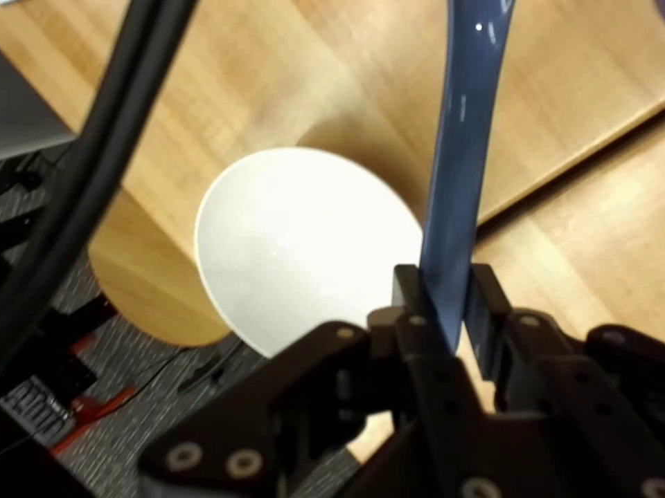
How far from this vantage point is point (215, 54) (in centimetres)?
39.0

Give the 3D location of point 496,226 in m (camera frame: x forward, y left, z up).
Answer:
(0.370, -0.121, 0.017)

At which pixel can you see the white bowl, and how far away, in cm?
[300, 249], 43.0 cm

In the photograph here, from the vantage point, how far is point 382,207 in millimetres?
386

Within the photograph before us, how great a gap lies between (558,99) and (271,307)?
0.260m

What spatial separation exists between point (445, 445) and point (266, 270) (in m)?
0.354

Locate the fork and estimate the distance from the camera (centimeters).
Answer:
(465, 138), 14.7 centimeters

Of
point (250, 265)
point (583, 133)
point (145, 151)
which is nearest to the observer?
point (583, 133)

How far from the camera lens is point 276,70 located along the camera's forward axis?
377 mm

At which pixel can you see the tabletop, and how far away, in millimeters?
(660, 228), 327 millimeters

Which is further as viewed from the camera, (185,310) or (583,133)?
(185,310)

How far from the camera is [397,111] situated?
1.175ft

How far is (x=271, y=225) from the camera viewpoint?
411mm

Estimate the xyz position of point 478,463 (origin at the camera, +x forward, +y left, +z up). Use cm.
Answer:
(7.3, -2.1, -3.1)

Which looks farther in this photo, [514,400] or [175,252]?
[175,252]

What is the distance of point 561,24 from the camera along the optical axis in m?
0.302

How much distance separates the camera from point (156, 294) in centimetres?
96.0

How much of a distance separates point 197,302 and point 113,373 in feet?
5.158

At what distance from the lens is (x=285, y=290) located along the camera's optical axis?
1.414 feet

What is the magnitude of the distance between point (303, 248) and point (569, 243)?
20.6cm
